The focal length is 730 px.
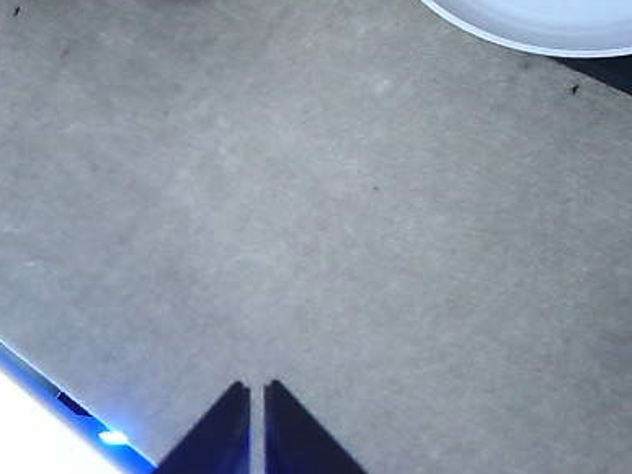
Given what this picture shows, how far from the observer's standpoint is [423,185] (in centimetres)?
35.3

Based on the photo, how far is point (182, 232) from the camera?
0.370 metres

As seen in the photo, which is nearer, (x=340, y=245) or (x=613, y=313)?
(x=613, y=313)

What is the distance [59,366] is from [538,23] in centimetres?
28.6

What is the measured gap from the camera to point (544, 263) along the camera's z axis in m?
0.337

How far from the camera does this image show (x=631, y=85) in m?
0.343

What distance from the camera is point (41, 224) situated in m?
0.384

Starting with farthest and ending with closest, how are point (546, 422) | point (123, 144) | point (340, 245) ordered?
1. point (123, 144)
2. point (340, 245)
3. point (546, 422)

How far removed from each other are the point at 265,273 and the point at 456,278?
0.090 m

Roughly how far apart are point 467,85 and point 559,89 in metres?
0.041

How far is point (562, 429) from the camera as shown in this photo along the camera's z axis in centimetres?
32.3

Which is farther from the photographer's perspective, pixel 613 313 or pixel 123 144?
pixel 123 144

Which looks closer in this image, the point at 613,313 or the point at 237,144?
the point at 613,313

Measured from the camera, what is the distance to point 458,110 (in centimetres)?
35.8

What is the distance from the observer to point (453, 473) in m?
0.326

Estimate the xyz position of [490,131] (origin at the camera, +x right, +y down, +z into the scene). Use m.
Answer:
(0.081, -0.050, 0.353)

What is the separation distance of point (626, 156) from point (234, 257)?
0.605 ft

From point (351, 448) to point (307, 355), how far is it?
4.6 cm

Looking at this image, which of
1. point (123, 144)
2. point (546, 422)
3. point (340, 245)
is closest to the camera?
point (546, 422)

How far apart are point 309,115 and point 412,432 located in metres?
0.159

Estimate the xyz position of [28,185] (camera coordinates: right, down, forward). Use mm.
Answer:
(-157, -28, 390)

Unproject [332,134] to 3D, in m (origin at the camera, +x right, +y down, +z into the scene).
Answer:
(0.008, -0.051, 0.366)

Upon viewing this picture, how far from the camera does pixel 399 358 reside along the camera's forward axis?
34.0 cm
